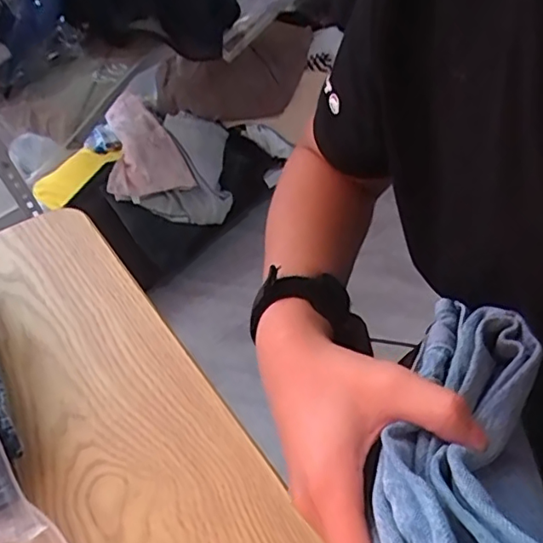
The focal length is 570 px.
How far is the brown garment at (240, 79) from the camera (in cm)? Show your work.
Edge pixels: (157, 104), (308, 51)
Real size ≈ 38.5 cm
Apparent size = sqrt((308 - 157)^2 + (104 - 51)^2) = 160 px
Distance from the camera = focal length * real size / apparent size = 570 * 38.5 / 160 = 137.2 cm
